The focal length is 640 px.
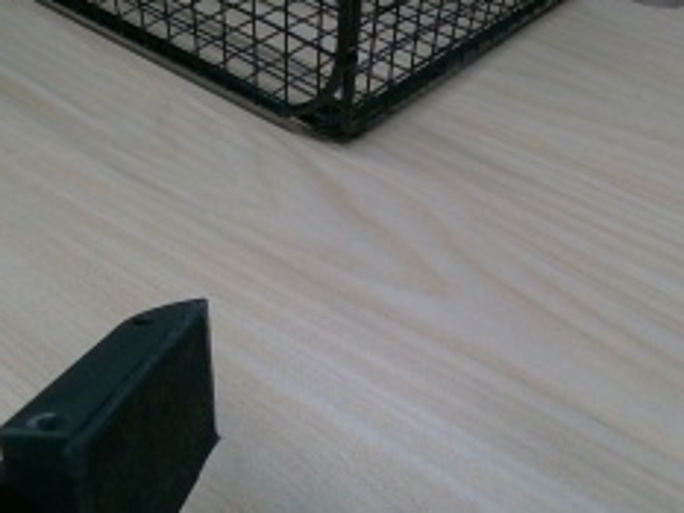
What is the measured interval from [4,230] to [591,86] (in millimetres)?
216

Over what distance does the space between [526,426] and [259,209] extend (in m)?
0.095

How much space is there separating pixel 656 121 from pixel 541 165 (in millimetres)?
64

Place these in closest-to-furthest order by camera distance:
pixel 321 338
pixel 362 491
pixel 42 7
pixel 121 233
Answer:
1. pixel 362 491
2. pixel 321 338
3. pixel 121 233
4. pixel 42 7

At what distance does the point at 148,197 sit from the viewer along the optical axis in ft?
0.612

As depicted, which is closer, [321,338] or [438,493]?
[438,493]

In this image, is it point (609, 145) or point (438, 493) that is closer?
point (438, 493)

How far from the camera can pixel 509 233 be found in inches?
7.33

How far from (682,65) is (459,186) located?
0.500 ft

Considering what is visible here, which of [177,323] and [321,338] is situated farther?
[321,338]

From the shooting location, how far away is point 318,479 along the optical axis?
127 millimetres

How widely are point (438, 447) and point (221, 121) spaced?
0.438 ft

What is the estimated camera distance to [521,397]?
0.471 feet

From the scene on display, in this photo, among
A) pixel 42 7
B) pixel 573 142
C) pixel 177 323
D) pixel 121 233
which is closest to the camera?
pixel 177 323

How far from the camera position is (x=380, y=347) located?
0.152m

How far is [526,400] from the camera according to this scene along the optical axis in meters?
0.143

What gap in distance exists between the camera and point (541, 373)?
0.490 feet

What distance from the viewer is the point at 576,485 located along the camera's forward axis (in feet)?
0.421

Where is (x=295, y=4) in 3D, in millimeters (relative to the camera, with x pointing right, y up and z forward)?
(-20, 110, 287)

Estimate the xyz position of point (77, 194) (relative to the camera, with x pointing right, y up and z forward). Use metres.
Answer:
(-0.073, 0.017, 0.186)

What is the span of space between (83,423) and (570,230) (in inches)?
6.23

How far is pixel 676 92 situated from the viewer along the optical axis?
0.258 m

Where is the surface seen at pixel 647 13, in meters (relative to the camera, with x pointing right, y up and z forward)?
(0.156, 0.124, 0.318)
